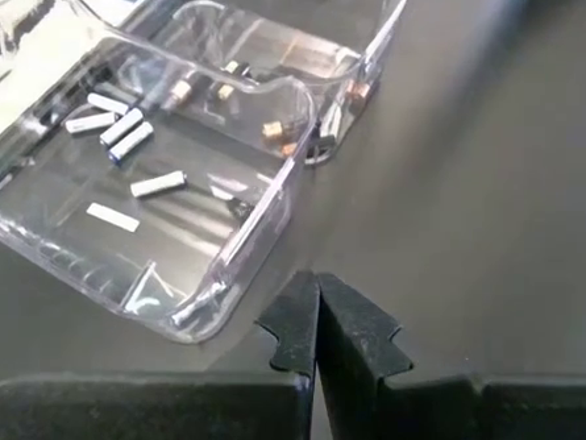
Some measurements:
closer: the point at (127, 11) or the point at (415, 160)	The point at (415, 160).
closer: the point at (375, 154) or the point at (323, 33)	The point at (375, 154).
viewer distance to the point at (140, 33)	43 cm.
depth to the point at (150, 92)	39 cm.
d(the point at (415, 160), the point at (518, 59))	17 cm.
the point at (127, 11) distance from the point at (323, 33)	20 cm.
